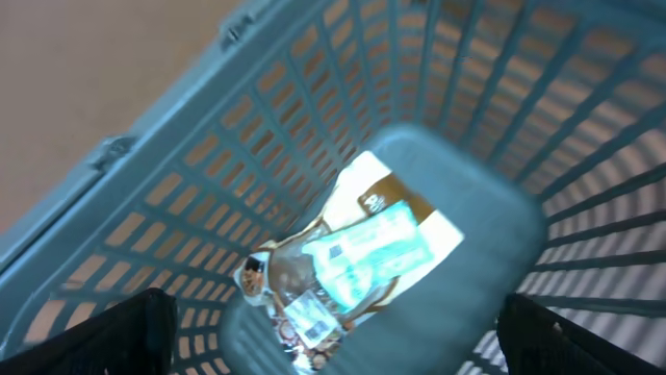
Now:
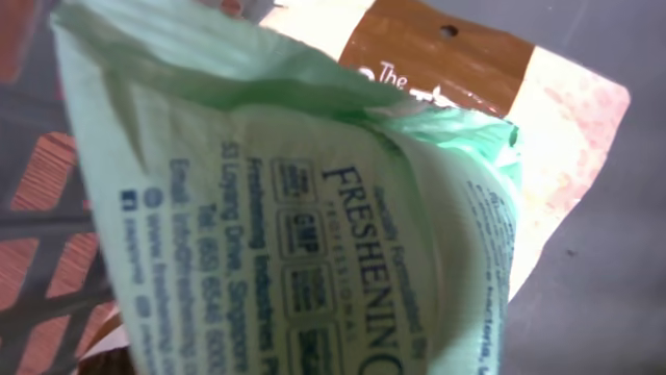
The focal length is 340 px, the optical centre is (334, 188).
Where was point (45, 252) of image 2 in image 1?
[259, 233]
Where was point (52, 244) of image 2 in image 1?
[262, 231]
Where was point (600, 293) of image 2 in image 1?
[441, 310]
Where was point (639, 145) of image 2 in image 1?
[466, 258]
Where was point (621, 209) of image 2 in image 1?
[455, 280]
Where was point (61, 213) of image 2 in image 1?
[269, 222]
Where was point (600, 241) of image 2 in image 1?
[445, 290]
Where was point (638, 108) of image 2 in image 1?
[468, 245]
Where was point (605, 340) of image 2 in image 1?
[439, 328]
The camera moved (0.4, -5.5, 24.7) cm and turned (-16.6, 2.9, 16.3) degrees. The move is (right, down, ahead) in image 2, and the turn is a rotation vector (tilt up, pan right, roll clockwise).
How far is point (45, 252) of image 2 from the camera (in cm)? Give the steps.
Same point in image 1: (259, 233)
Lens distortion: small
Without the rotation = (259, 233) rotated by (16.6, -2.9, -16.3) degrees = (243, 157)
Shift in x = 243 - 45 = 198 px
Pixels from centre = 243 - 334 = -91 px
Depth = (focal length · move right - pixels from centre · move ahead) / shift = (340 · 0.4 - (-91) · 24.7) / 198 = (136 - (-2247.7)) / 198 = 2383.7 / 198 = 12.0 cm
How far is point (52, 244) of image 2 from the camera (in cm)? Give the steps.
Same point in image 1: (262, 231)
Lens distortion: small
Without the rotation = (262, 231) rotated by (16.6, -2.9, -16.3) degrees = (245, 154)
Shift in x = 245 - 52 = 193 px
Pixels from centre = 245 - 334 = -89 px
Depth = (focal length · move right - pixels from centre · move ahead) / shift = (340 · 0.4 - (-89) · 24.7) / 193 = (136 - (-2198.3)) / 193 = 2334.3 / 193 = 12.1 cm
